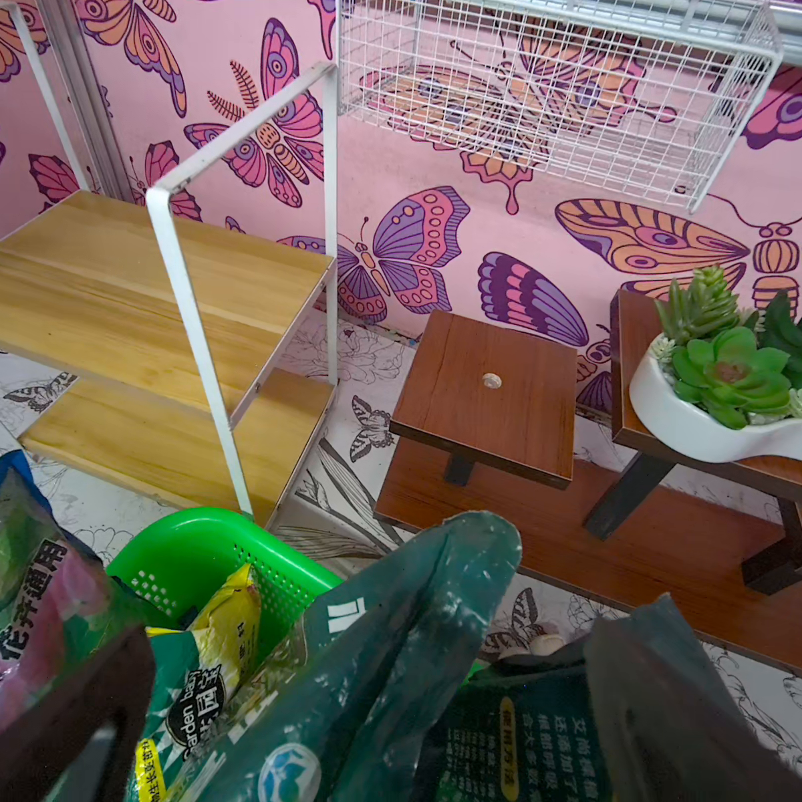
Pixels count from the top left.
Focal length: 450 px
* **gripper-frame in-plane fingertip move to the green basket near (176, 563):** left by 17 cm / down by 21 cm
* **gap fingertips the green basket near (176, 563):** 35 cm
